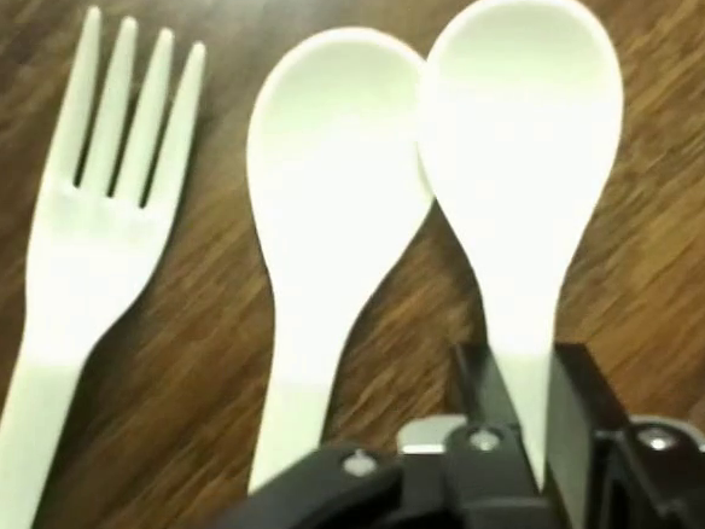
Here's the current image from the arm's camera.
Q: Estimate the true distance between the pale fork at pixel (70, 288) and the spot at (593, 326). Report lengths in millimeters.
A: ~106mm.
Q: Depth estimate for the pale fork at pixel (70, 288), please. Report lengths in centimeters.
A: ~16.7cm.
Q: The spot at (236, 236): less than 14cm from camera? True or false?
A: False.
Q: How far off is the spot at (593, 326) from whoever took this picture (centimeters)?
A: ~18.6cm.
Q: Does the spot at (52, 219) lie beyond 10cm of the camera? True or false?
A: True.
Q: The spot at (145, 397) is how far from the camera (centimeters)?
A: ~17.6cm.
